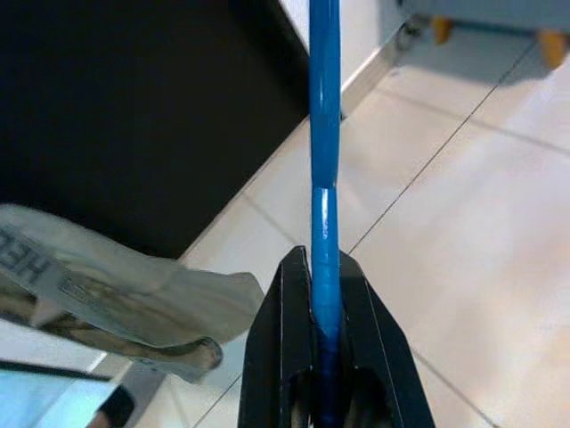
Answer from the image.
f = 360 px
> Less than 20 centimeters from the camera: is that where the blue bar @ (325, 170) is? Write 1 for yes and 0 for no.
1
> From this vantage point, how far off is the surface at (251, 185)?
114.9 centimeters
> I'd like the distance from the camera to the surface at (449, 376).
68.4 centimeters
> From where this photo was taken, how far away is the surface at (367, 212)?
91.9 centimeters
